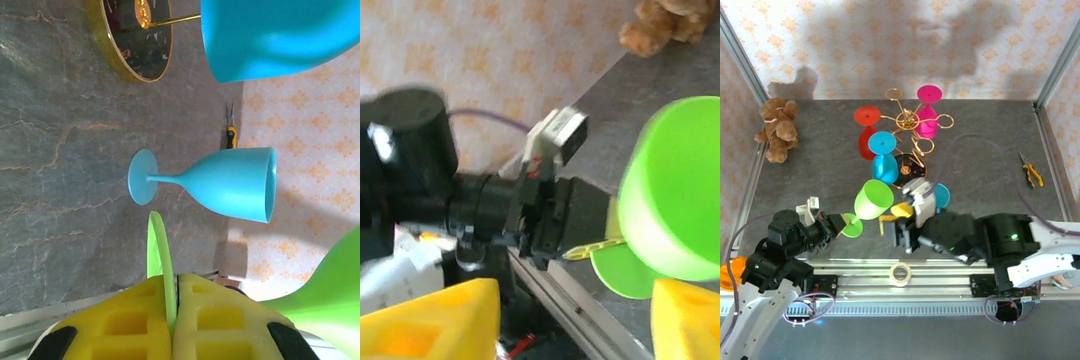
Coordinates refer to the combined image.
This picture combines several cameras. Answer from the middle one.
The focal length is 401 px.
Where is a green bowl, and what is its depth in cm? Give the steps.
Location: (715, 187)
Edges: (678, 101), (718, 278)
Span in pixels = √((718 - 678)² + (278 - 101)²) = 181 px
Real span ≈ 7.9 cm
Distance = focal length · real span / span in pixels = 401 · 7.9 / 181 = 17.5 cm
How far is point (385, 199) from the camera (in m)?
0.309
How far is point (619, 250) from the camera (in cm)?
31.5
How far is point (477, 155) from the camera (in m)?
0.758
